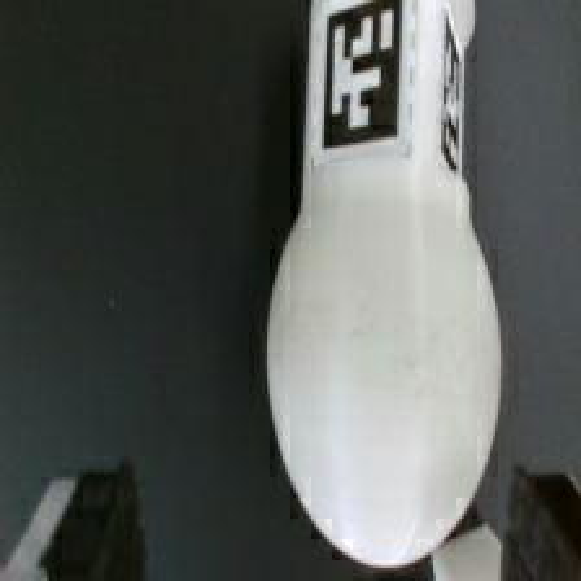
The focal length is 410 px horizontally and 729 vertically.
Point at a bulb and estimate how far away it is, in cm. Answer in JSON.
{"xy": [385, 338], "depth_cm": 8.4}
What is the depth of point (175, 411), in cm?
14.2
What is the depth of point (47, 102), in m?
0.139
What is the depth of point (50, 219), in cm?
14.0
